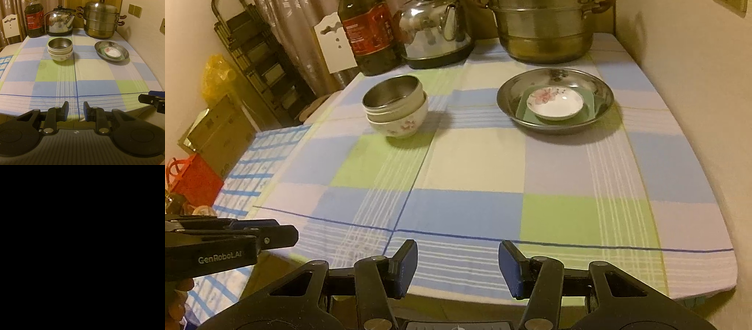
depth to the floral saucer located at x=112, y=52:
0.536 m
the checked tablecloth located at x=91, y=76 observed depth:
0.410 m
the green square dish located at x=102, y=50 depth (from camera):
0.545 m
point x=25, y=46 camera distance:
0.544 m
